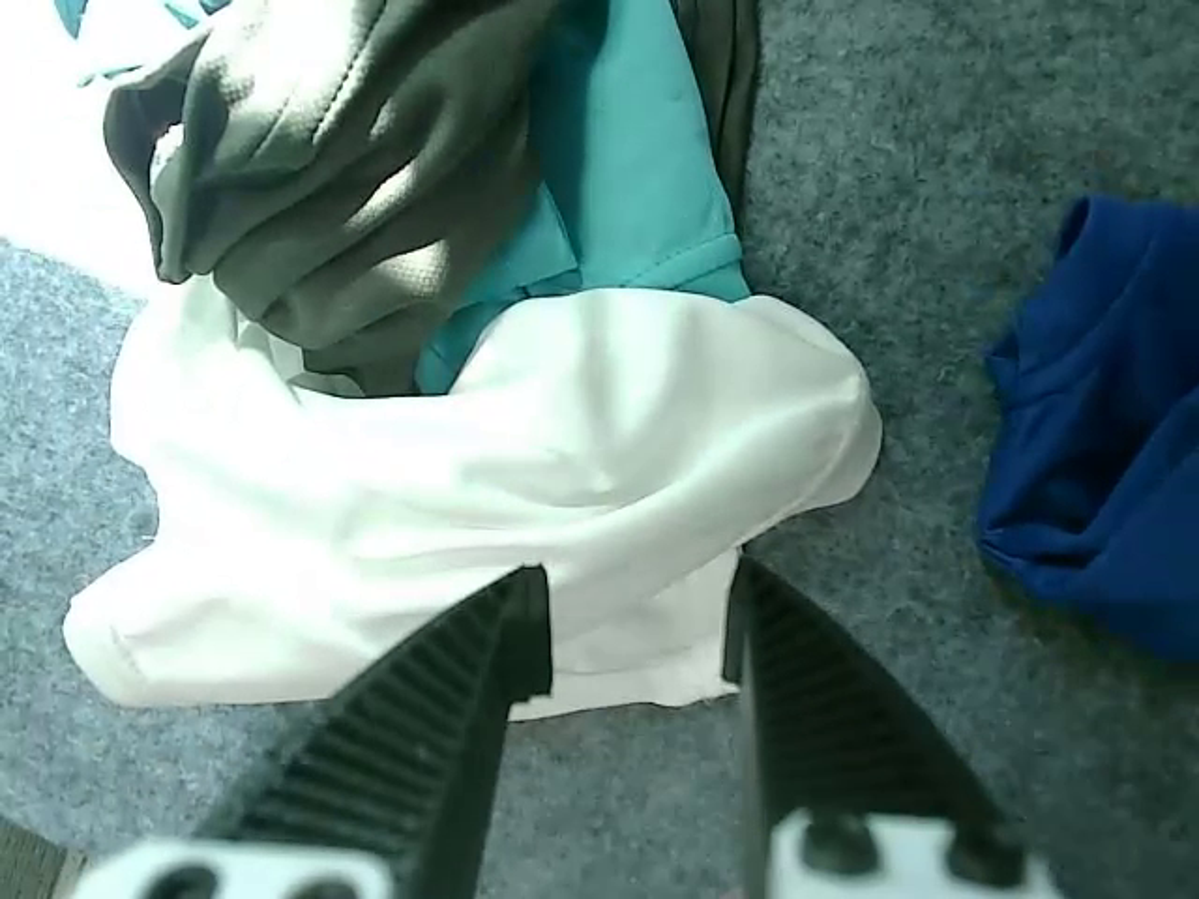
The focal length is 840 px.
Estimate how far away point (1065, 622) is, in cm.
25.2
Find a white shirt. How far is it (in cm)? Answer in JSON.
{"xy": [467, 450], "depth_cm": 19.0}
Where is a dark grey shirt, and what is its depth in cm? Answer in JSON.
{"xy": [336, 133], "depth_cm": 16.9}
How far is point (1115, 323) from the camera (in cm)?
21.8
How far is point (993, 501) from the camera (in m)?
0.24
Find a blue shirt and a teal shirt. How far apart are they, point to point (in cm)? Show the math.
Blue shirt: pixel (1106, 429), depth ~ 22.7 cm
Teal shirt: pixel (630, 171), depth ~ 22.7 cm
Difference in the image plane ~ 14.5 cm
Depth difference = 22.7 - 22.7 = 0.0 cm
Straight-line distance = sqrt(difference in the image plane**2 + depth difference**2) = sqrt(14.5**2 + 0.0**2) = 14.5 cm
